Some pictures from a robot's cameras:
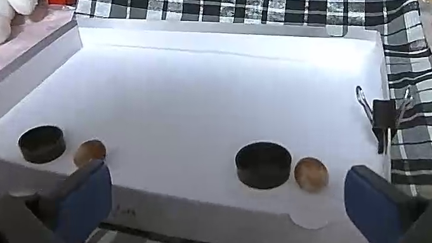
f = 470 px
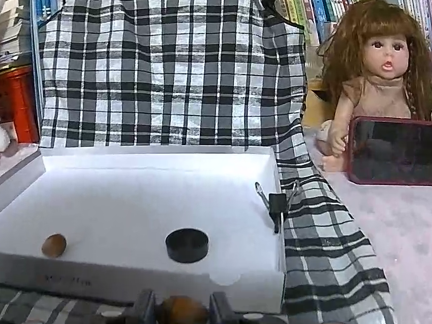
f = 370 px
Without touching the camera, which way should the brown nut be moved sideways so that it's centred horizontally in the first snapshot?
left
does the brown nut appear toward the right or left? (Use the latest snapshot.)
left
